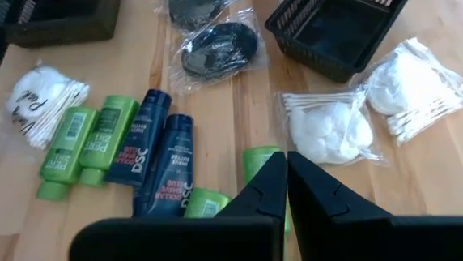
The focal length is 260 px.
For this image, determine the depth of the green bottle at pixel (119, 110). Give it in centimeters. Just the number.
28.0
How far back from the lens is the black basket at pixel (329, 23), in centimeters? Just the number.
33.4
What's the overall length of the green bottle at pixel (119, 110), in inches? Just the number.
3.8
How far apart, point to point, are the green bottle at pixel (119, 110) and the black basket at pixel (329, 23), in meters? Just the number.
0.269
